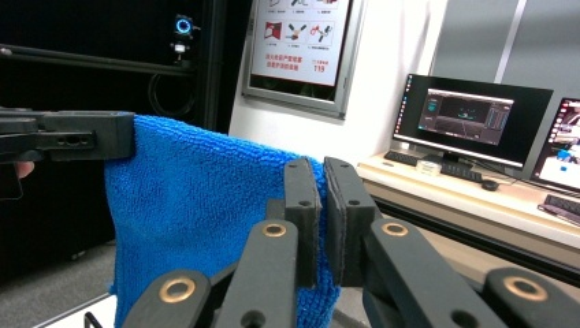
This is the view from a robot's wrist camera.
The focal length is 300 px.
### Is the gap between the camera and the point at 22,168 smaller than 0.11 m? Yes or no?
No

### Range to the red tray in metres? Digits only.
Can't see any red tray

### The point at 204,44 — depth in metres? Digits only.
1.34

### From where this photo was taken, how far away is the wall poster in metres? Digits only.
1.40

